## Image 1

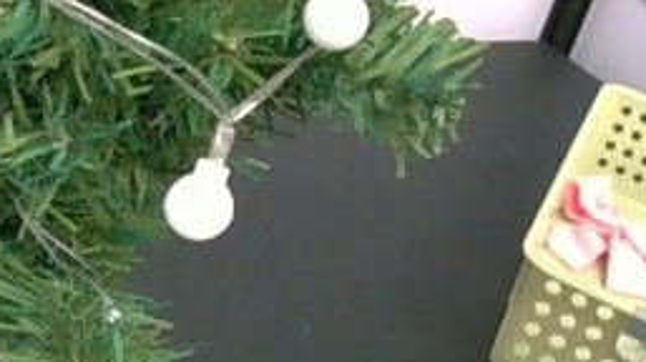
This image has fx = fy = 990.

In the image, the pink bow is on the right.
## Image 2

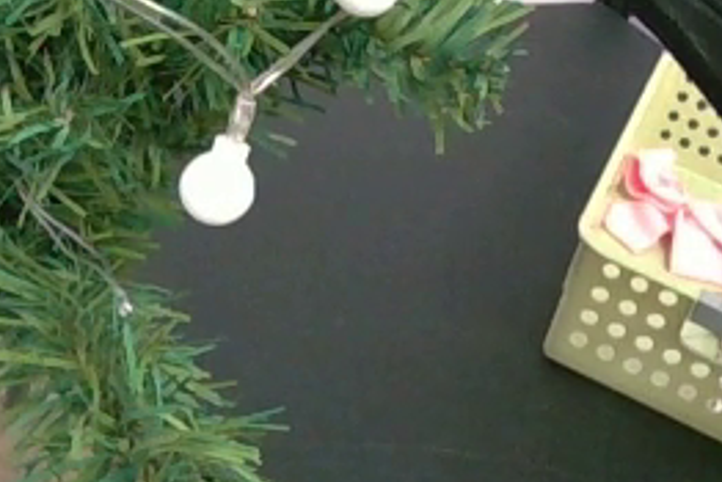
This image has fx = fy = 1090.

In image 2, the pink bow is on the right.
